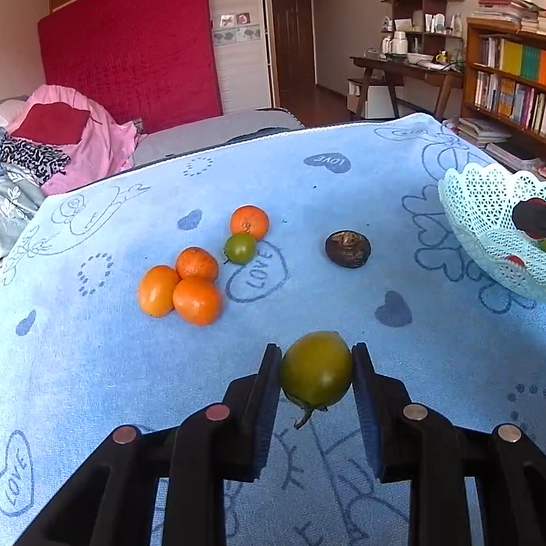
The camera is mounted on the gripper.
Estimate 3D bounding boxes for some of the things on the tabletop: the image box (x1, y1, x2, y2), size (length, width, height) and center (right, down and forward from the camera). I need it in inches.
- orange fruit: [172, 277, 222, 326]; [1.5, 1.1, 1.2]; [-2.3, 1.0, 9.7] in
- orange fruit: [137, 265, 180, 317]; [1.4, 1.2, 1.3]; [-3.9, 0.7, 10.2] in
- dark brown dried fruit: [325, 230, 371, 268]; [1.5, 1.0, 0.9]; [2.7, -0.8, 10.9] in

